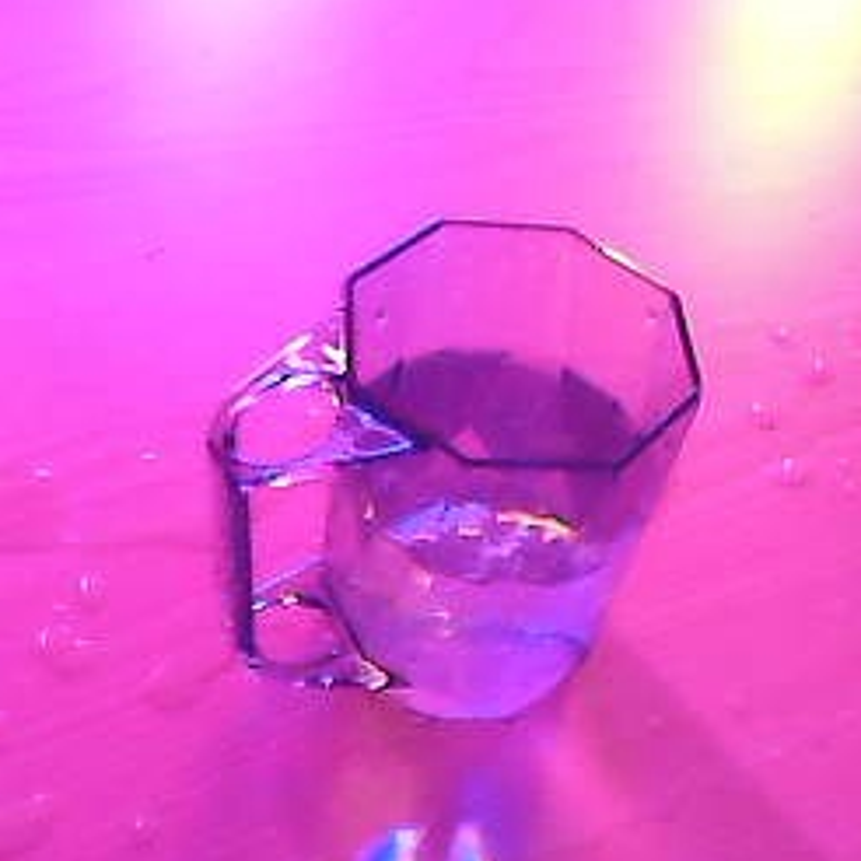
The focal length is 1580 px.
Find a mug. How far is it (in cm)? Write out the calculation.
Pixel: (491, 411)
Edges: (335, 684), (541, 224)
Size in pixels = √((541 − 335)² + (684 − 224)²) = 504 px
Real size ≈ 12.2 cm
Distance = focal length × real size ÷ size in pixels = 1580 × 12.2 ÷ 504 = 38.2 cm
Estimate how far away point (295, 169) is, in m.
0.545
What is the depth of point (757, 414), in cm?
49.4
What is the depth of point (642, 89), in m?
0.624
